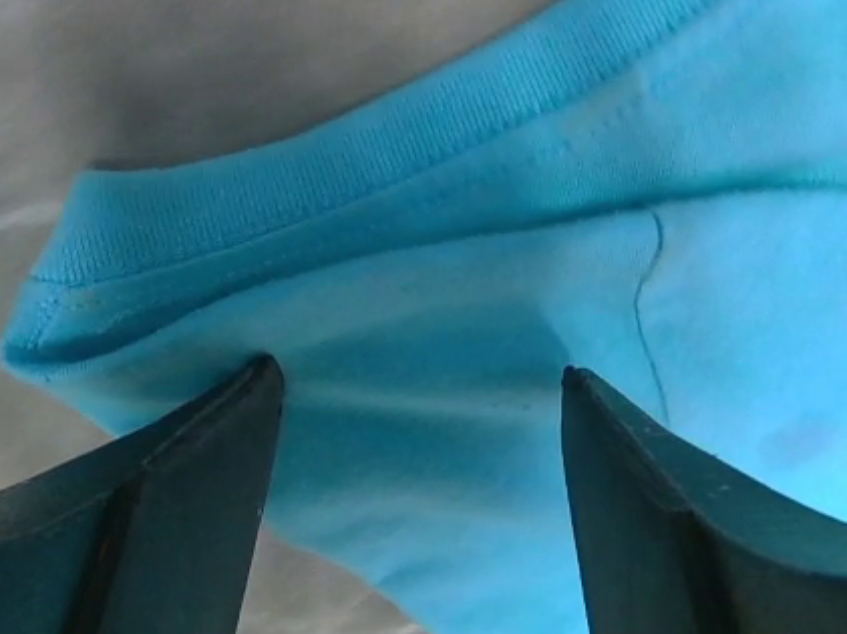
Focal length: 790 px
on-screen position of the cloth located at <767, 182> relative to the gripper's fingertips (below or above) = above
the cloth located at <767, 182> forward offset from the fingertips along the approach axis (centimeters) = 3
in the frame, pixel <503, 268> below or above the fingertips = above
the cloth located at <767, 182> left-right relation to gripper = right
